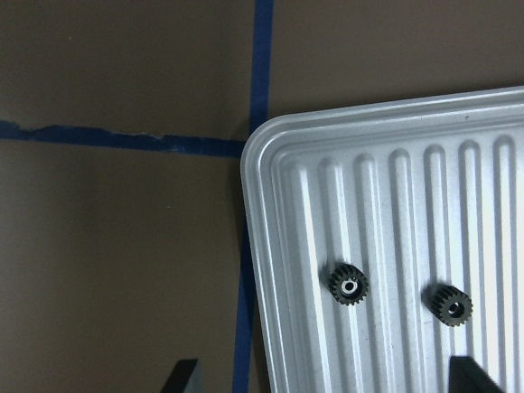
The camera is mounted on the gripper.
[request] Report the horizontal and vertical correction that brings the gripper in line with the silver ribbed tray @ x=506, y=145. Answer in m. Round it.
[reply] 0.11 m to the right and 0.09 m up should do it.
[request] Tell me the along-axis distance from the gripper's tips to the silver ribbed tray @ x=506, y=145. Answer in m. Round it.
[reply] Approx. 0.09 m.
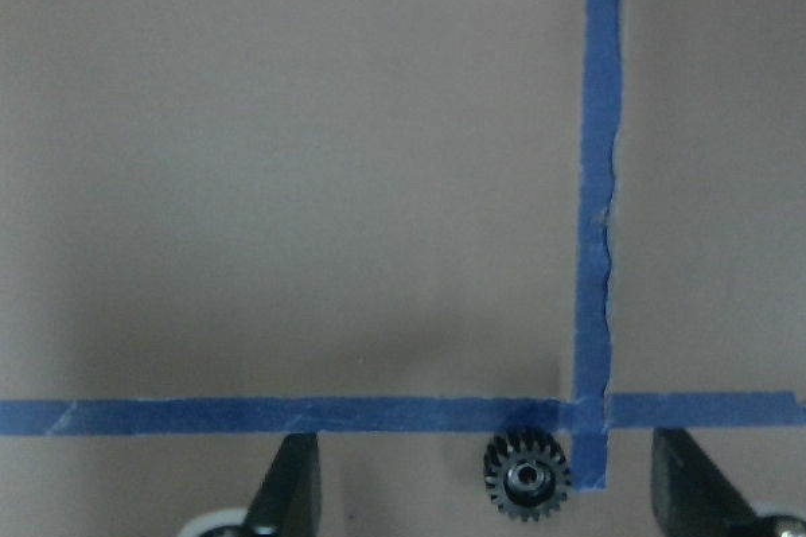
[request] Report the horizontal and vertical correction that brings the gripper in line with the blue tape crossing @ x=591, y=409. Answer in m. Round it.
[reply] 0.03 m to the right and 0.01 m up should do it.
